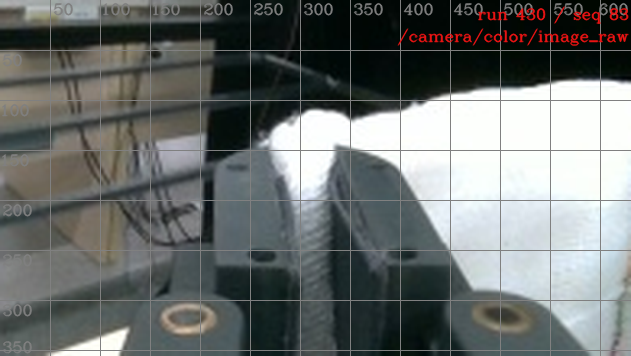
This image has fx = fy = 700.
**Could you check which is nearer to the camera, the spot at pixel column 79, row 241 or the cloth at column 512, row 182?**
The cloth at column 512, row 182 is in front.

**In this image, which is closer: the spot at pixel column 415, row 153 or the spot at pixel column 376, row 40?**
The spot at pixel column 415, row 153 is closest.

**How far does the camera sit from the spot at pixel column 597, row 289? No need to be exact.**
Roughly 6 inches from the viewpoint.

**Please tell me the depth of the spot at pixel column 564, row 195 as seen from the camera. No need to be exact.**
The depth is 6 inches.

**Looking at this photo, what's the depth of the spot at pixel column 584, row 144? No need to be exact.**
Estimated at 6 inches.

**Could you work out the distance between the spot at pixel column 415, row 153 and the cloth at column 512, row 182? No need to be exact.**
I'd say 1 inch.

